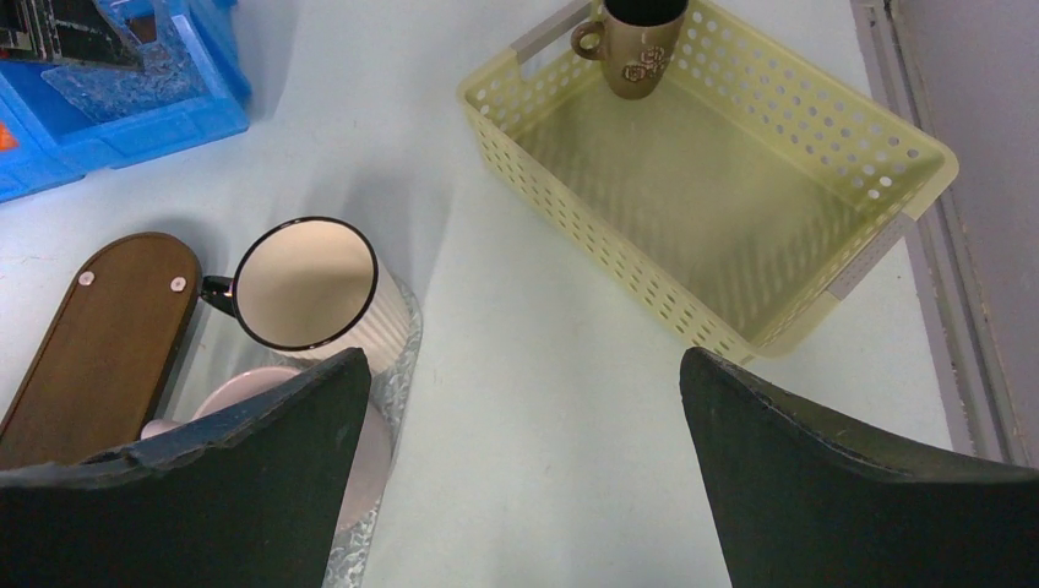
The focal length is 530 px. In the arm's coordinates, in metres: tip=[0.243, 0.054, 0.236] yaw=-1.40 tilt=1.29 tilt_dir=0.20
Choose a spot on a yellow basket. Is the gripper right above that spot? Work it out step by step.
Yellow basket: pixel (738, 186)
Where the gripper would land: (552, 454)
Offset right in the picture ≈ 0.158 m
Offset up in the picture ≈ 0.215 m
Picture right, in the arm's axes = (cos(yaw), sin(yaw)) = (cos(-1.40), sin(-1.40)) = (0.170, -0.985)
Picture up, in the arm's axes = (-sin(yaw), cos(yaw)) = (0.985, 0.170)
Move = offset right × picture right + offset up × picture up = 0.158 × (0.170, -0.985) + 0.215 × (0.985, 0.170) = (0.239, -0.119) m
Goal = tip + move = (0.243, 0.054) + (0.239, -0.119) = (0.482, -0.065) m
Distance to move = √(0.239² + (-0.119)²) = 0.267 m
Lined up (within 0.02 m)? 0.267 ≥ 0.02, so no
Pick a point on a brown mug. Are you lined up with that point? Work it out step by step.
Brown mug: pixel (636, 31)
Where the gripper would land: (552, 454)
Offset right in the picture ≈ 0.073 m
Offset up in the picture ≈ 0.304 m
Picture right, in the arm's axes = (cos(yaw), sin(yaw)) = (cos(-1.40), sin(-1.40)) = (0.170, -0.985)
Picture up, in the arm's axes = (-sin(yaw), cos(yaw)) = (0.985, 0.170)
Move = offset right × picture right + offset up × picture up = 0.073 × (0.170, -0.985) + 0.304 × (0.985, 0.170) = (0.312, -0.020) m
Goal = tip + move = (0.243, 0.054) + (0.312, -0.020) = (0.555, 0.034) m
Distance to move = √(0.312² + (-0.020)²) = 0.313 m
Lined up (within 0.02 m)? 0.313 ≥ 0.02, so no
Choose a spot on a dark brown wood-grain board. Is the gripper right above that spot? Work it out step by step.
Dark brown wood-grain board: pixel (88, 395)
Where the gripper would land: (552, 454)
Offset right in the picture ≈ -0.328 m
Offset up in the picture ≈ 0.036 m
Picture right, in the arm's axes = (cos(yaw), sin(yaw)) = (cos(-1.40), sin(-1.40)) = (0.170, -0.985)
Picture up, in the arm's axes = (-sin(yaw), cos(yaw)) = (0.985, 0.170)
Move = offset right × picture right + offset up × picture up = -0.328 × (0.170, -0.985) + 0.036 × (0.985, 0.170) = (-0.020, 0.329) m
Goal = tip + move = (0.243, 0.054) + (-0.020, 0.329) = (0.223, 0.383) m
Distance to move = √((-0.020)² + 0.329²) = 0.330 m
Lined up (within 0.02 m)? 0.330 ≥ 0.02, so no
